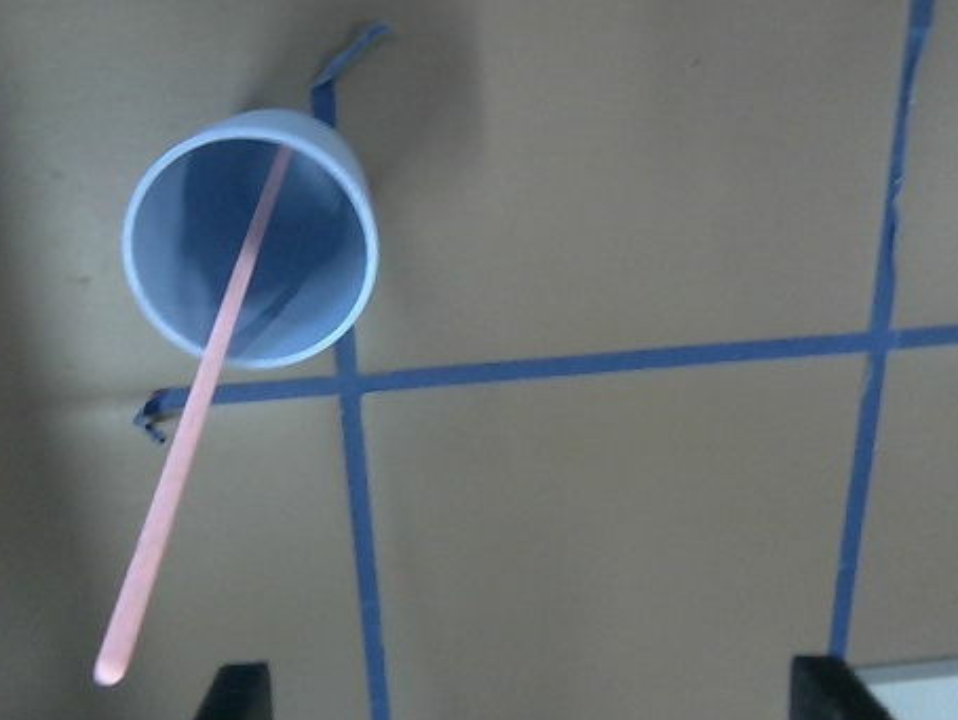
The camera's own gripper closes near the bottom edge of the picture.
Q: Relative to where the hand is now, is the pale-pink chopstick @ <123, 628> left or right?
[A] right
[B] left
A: B
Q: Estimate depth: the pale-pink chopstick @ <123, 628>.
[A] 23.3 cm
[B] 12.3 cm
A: A
